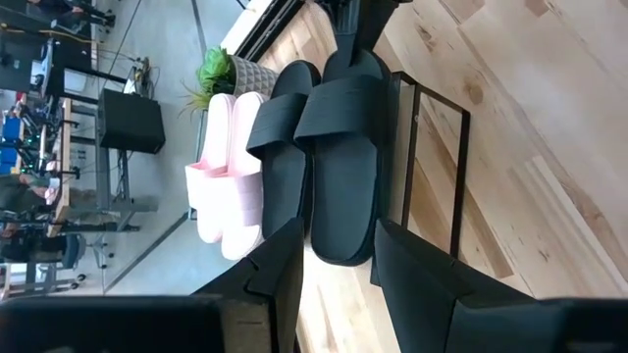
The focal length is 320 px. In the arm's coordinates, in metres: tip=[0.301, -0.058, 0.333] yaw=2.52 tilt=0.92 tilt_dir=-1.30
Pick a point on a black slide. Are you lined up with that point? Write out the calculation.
Black slide: at (347, 126)
Spot straight below the gripper: (550, 233)
Error right in the image ~ -0.102 m
Error up in the image ~ 0.096 m
Image right, in the arm's axes = (cos(yaw), sin(yaw)) = (cos(2.52), sin(2.52)) = (-0.813, 0.582)
Image up, in the arm's axes = (-sin(yaw), cos(yaw)) = (-0.582, -0.813)
Move = error right * image right + error up * image up = -0.102 * (-0.813, 0.582) + 0.096 * (-0.582, -0.813) = (0.027, -0.137) m
Target = tip + move = (0.301, -0.058) + (0.027, -0.137) = (0.328, -0.195) m
Length of the move = sqrt(0.027**2 + (-0.137)**2) = 0.140 m
Lined up (within 0.02 m)? 0.140 >= 0.02, so no
